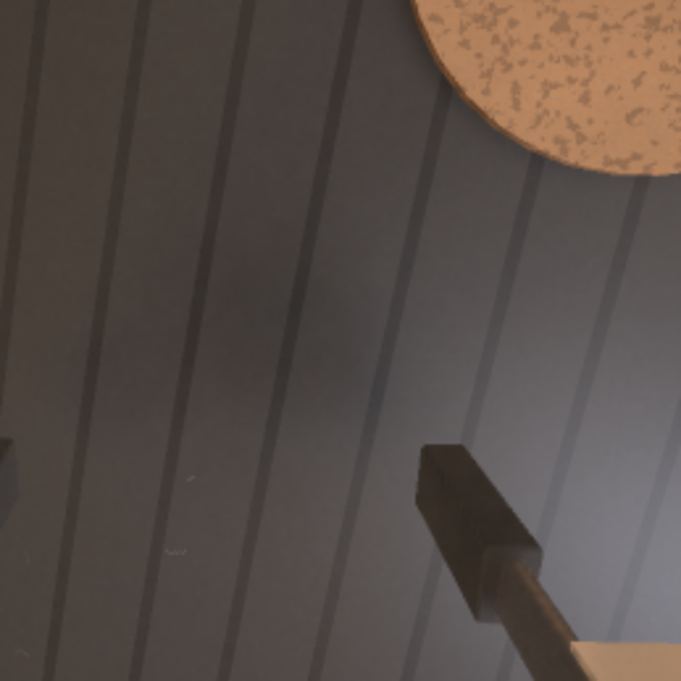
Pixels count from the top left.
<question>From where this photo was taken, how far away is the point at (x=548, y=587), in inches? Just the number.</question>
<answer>6.9</answer>
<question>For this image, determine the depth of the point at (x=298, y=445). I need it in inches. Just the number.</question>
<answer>6.4</answer>
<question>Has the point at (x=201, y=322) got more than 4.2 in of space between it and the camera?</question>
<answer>yes</answer>
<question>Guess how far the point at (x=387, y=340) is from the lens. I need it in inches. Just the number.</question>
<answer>6.3</answer>
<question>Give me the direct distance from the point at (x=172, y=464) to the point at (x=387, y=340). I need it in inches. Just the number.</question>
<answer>2.2</answer>
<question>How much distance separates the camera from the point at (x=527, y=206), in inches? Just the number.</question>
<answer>6.3</answer>
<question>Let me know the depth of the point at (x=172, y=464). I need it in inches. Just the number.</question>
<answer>6.3</answer>
